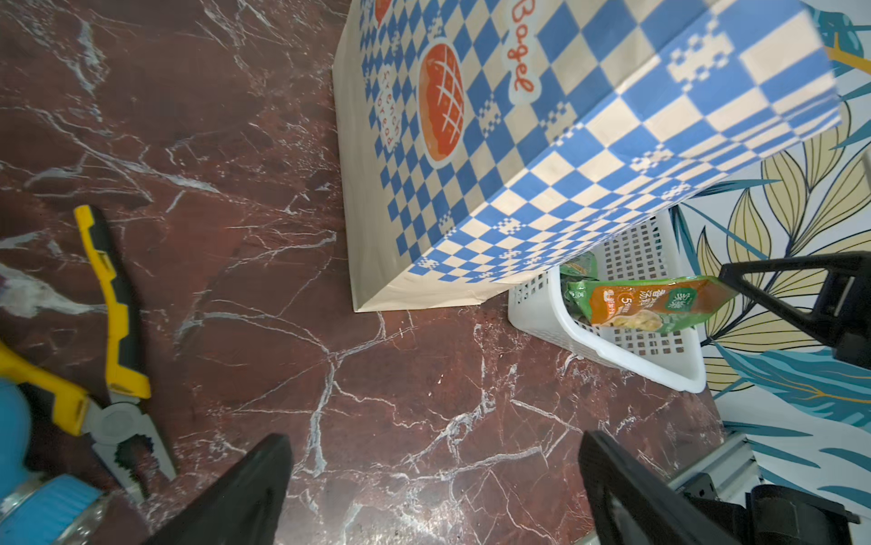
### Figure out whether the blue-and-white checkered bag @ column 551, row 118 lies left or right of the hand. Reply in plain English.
To bring the tool in line with the blue-and-white checkered bag @ column 551, row 118, nudge it right.

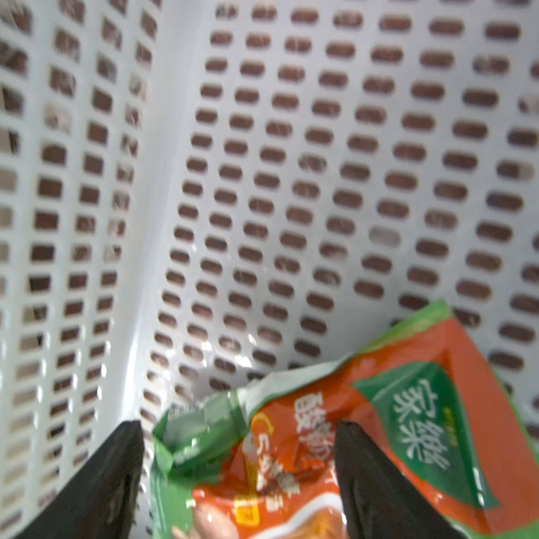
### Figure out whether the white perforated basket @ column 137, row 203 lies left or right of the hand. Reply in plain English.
To bring the tool in line with the white perforated basket @ column 137, row 203, nudge it left.

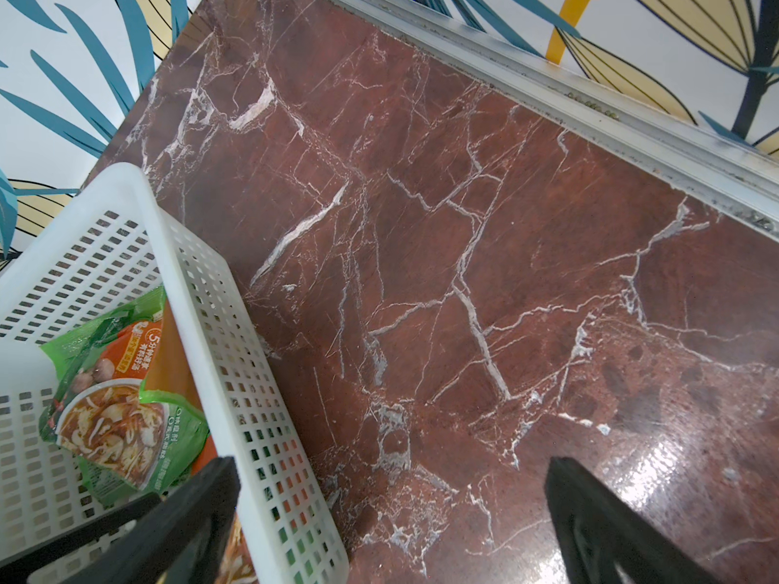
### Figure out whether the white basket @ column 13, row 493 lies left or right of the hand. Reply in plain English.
To bring the tool in line with the white basket @ column 13, row 493, nudge it left.

